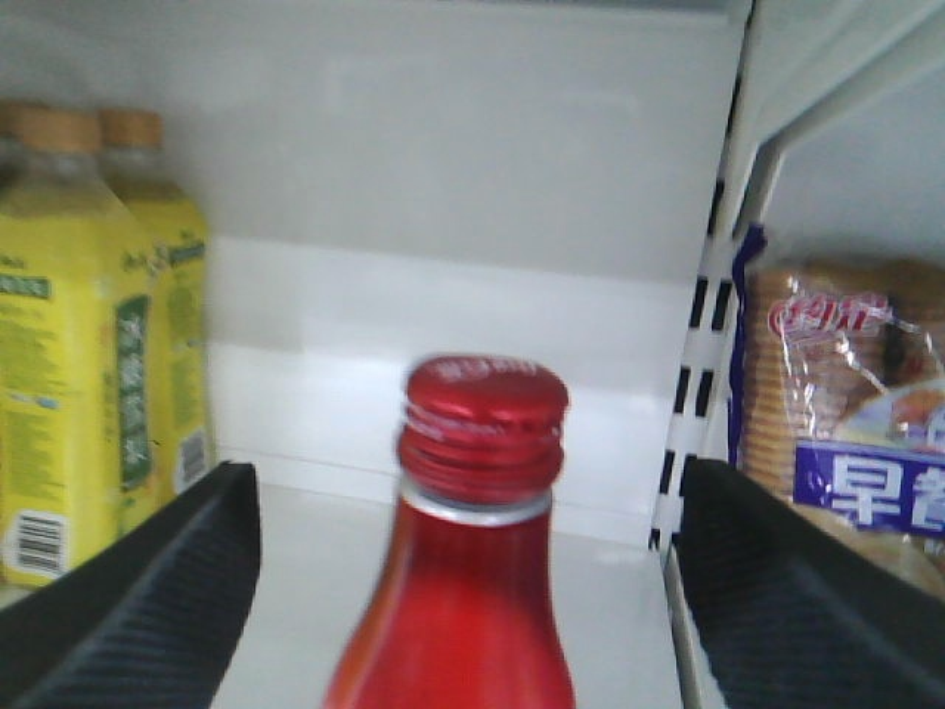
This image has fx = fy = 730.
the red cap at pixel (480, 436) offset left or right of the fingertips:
Right: 0.1 cm
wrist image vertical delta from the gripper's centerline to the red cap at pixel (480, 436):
Up: 1.8 cm
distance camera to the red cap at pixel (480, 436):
10.9 cm
